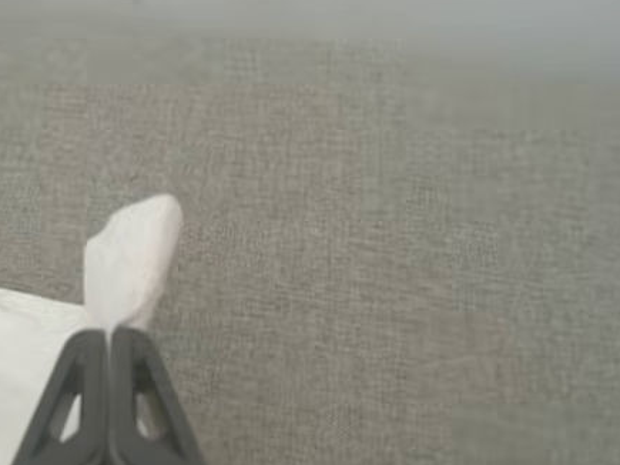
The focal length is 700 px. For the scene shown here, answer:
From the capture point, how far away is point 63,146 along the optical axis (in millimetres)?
205

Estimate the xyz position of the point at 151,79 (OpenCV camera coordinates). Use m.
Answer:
(-0.052, -0.052, 0.233)

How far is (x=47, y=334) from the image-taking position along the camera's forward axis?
0.154 m

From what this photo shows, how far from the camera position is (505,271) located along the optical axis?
0.208m

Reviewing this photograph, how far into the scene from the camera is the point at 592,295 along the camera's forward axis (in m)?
0.209

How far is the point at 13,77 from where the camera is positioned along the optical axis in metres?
0.221

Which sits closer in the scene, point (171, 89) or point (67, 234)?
point (67, 234)

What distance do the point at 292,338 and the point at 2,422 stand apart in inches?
2.95

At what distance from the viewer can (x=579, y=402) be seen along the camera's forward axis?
0.187 meters

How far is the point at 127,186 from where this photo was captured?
0.199 meters

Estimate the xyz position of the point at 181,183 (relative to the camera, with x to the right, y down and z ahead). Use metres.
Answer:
(-0.037, -0.014, 0.203)

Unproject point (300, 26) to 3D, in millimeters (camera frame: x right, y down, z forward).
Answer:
(-7, -117, 417)

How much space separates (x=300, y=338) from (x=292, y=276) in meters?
0.019

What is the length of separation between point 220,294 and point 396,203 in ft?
0.205

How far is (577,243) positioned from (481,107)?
5.7cm

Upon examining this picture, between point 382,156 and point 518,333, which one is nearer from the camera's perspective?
point 518,333

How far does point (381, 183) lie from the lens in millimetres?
220

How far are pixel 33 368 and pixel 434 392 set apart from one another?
97 millimetres

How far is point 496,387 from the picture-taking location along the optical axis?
18.5 centimetres

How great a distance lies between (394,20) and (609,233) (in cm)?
22.4
